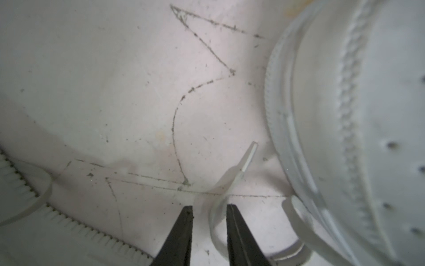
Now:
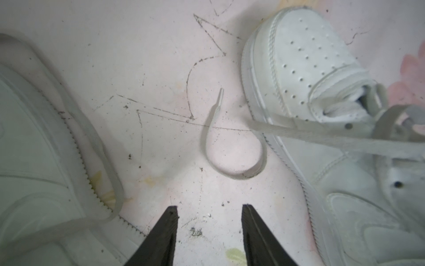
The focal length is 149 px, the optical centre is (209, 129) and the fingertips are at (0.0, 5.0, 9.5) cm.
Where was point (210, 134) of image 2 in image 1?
[218, 206]
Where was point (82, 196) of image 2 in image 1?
out of view
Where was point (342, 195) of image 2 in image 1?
out of view
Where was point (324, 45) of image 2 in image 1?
out of view
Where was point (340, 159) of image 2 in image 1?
out of view
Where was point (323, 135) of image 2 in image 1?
out of view
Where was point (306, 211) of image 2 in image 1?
out of view
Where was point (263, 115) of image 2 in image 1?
[311, 199]
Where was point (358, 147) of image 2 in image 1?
out of view
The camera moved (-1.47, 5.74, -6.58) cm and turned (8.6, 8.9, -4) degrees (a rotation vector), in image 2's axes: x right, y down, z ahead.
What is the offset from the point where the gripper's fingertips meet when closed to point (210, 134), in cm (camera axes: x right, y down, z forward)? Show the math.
In image 1: (218, 206)
Lens distortion: small
Without the rotation = (218, 206) rotated by (-8.6, -8.9, 4) degrees = (188, 237)
Shift in y = 237 − 134 = 103 px
Pixels from centre = 237 − 129 = 108 px
Depth = (focal length × move down − pixels from centre × move ahead) / shift = (149 × 5.74 − 108 × (-6.58)) / 103 = (855.26 − (-710.64)) / 103 = 1565.9 / 103 = 15.2 cm
Right of the camera = (x − centre x) × depth / focal length = (210 − 209) × 15.2 / 149 = 0.1 cm
Down from the camera = (y − centre y) × depth / focal length = (134 − 129) × 15.2 / 149 = 0.5 cm
From the fingertips = (right, down, depth) − fingertips = (0.1, 0.5, 15.2) − (0.0, 5.0, 9.5) = (0.1, -4.5, 5.7) cm
Would the fingertips close on that exact spot? no
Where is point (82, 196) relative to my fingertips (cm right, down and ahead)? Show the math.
In image 1: out of view, so can't triangulate
Estimated depth ≈ 11.8 cm
Right of the camera ≈ -10.1 cm
Down from the camera ≈ 4.9 cm
From the fingertips = (right, down, depth) − fingertips = (-10.1, 4.9, 11.8) − (0.0, 5.0, 9.5) = (-10.1, -0.1, 2.3) cm
Would the fingertips close on that exact spot? no
